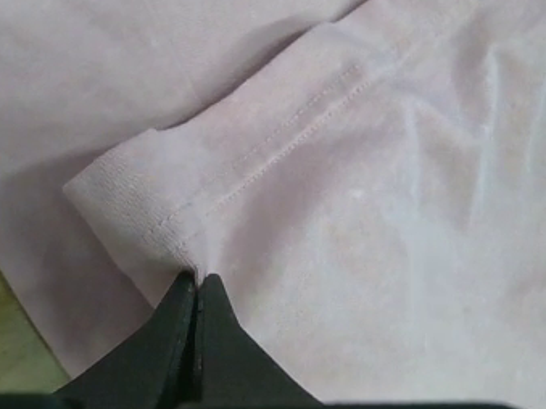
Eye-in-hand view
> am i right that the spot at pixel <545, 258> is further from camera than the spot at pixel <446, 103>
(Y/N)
Y.
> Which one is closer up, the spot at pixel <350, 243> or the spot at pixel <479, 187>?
The spot at pixel <350, 243>.
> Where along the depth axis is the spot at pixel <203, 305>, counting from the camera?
11.9 centimetres.
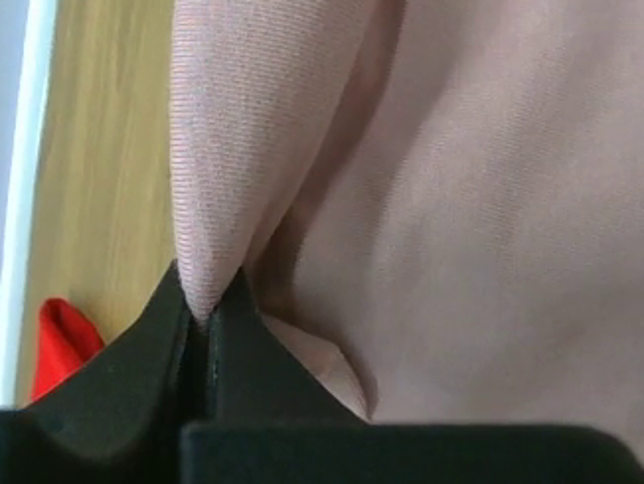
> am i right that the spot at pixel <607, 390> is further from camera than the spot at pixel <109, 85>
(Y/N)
N.
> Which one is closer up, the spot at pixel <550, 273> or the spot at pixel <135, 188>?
The spot at pixel <550, 273>.
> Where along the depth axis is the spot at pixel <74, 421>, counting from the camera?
7.4 centimetres.
